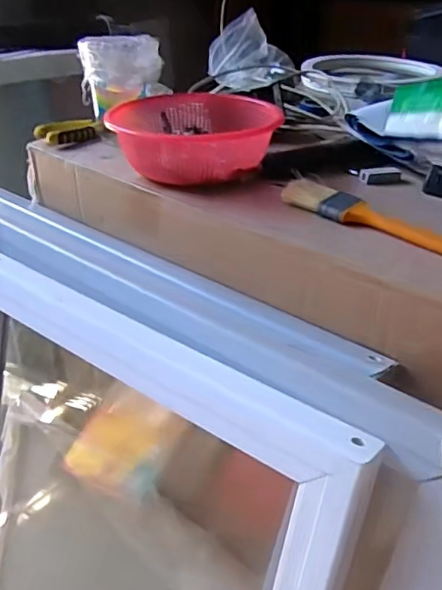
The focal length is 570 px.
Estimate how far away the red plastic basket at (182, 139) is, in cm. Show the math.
Edge pixels: (104, 124), (284, 115)
True span ≈ 19.6 cm
Span in pixels = √((284 - 104)² + (124 - 115)²) = 180 px
Depth = focal length × true span / span in pixels = 570 × 19.6 / 180 = 62.1 cm
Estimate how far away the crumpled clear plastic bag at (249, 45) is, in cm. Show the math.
Edge pixels: (238, 17), (285, 79)
True span ≈ 12.2 cm
Span in pixels = √((285 - 238)² + (79 - 17)²) = 78 px
Depth = focal length × true span / span in pixels = 570 × 12.2 / 78 = 89.2 cm
